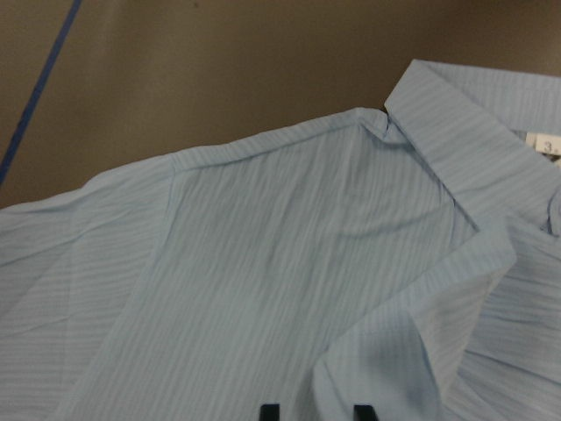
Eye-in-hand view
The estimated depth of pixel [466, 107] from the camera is 25 cm.
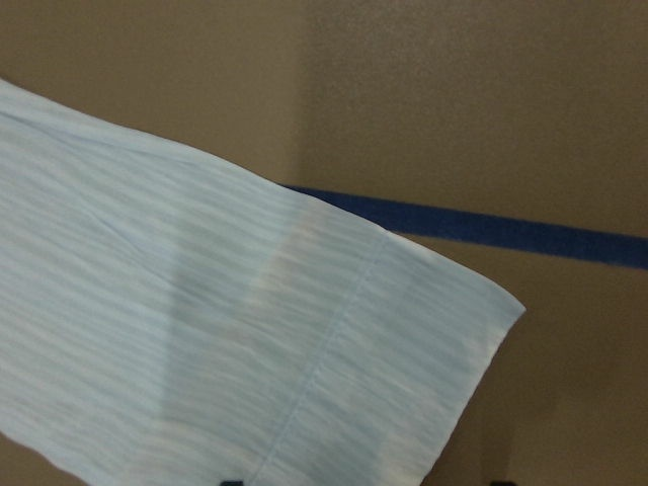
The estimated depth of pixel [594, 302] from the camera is 15 cm.
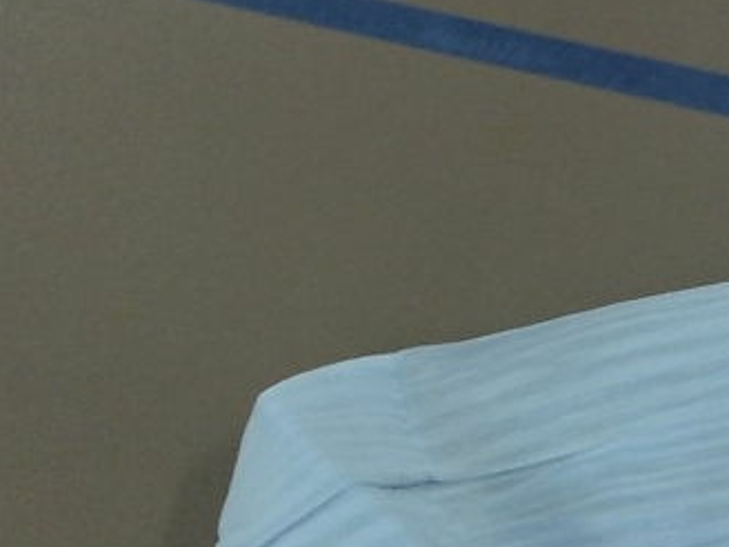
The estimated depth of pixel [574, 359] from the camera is 20 cm.
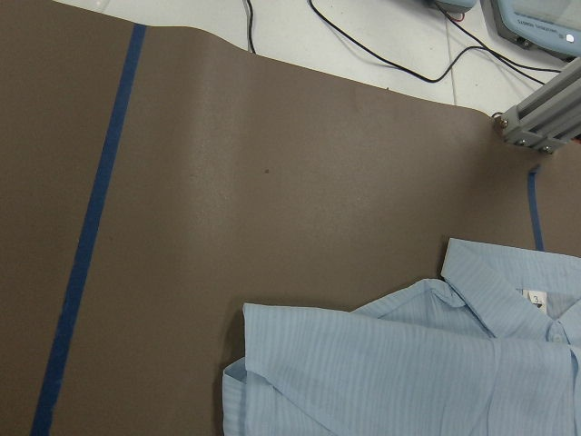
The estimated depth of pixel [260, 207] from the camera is 33 cm.
